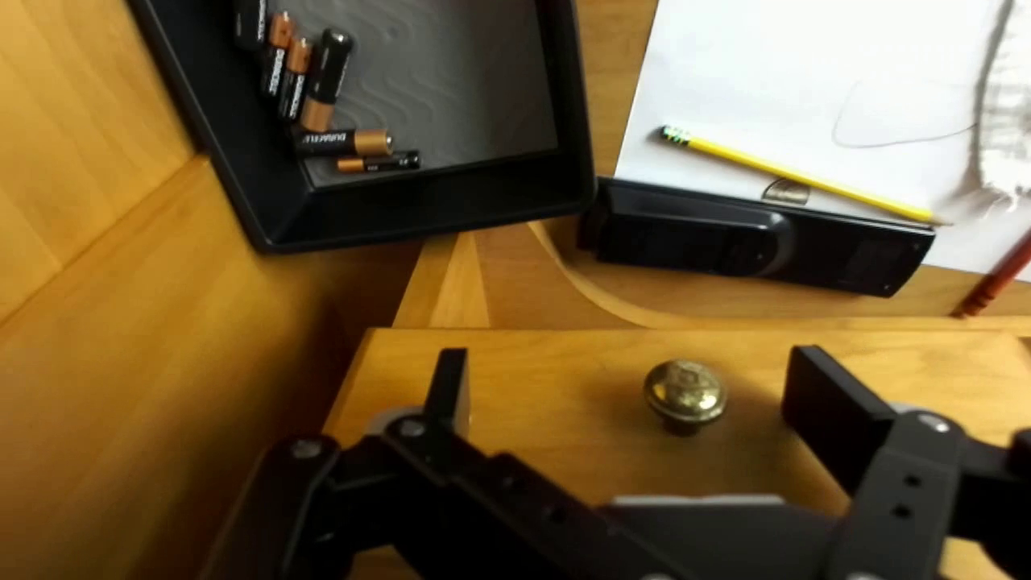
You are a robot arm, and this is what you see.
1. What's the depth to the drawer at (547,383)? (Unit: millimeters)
approx. 180mm
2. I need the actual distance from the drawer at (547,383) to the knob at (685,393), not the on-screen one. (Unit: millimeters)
approx. 42mm
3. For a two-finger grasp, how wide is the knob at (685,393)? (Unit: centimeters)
approx. 2.2cm
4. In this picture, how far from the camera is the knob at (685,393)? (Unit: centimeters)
approx. 15.9cm
